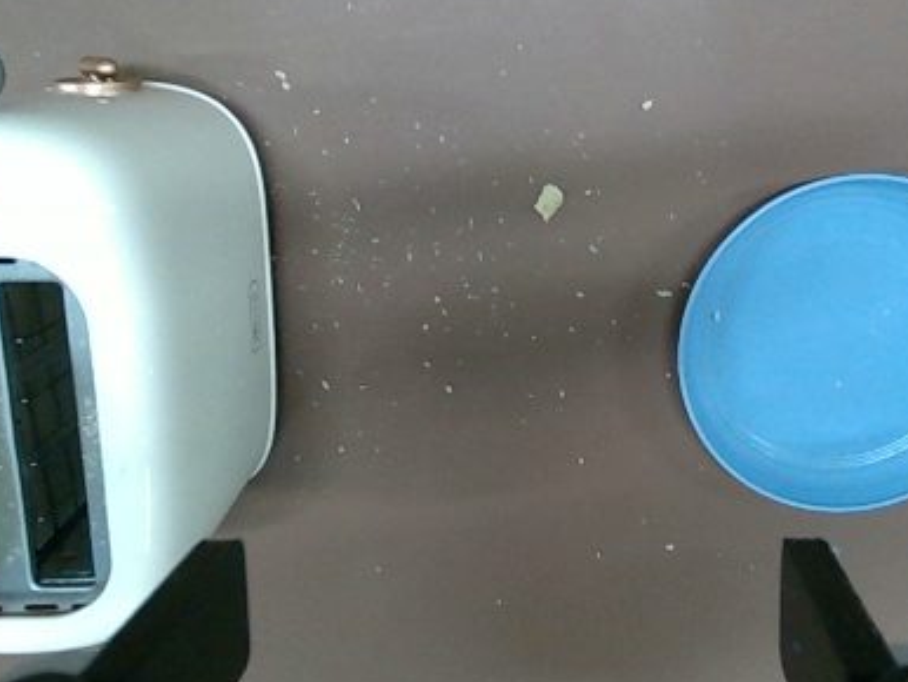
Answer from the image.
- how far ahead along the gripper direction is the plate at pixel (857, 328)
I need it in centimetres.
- 35.5 cm in the pointing direction.
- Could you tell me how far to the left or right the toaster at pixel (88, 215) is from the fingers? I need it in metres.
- That's 0.170 m to the left.
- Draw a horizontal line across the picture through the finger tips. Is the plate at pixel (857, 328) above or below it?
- In the picture, the plate at pixel (857, 328) is above the finger tips.
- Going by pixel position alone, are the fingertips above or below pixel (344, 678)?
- The fingertips appear above pixel (344, 678) in the image.
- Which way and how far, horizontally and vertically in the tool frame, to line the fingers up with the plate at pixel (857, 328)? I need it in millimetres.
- It's 171 mm to the right and 34 mm down.
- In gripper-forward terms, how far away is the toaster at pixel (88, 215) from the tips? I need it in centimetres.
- The toaster at pixel (88, 215): 17.6 cm.
